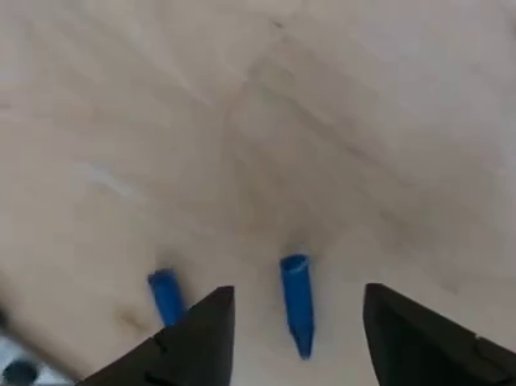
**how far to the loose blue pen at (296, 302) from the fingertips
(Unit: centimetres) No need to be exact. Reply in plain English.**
From the fingertips, the distance to the loose blue pen at (296, 302) comes to 1 centimetre.

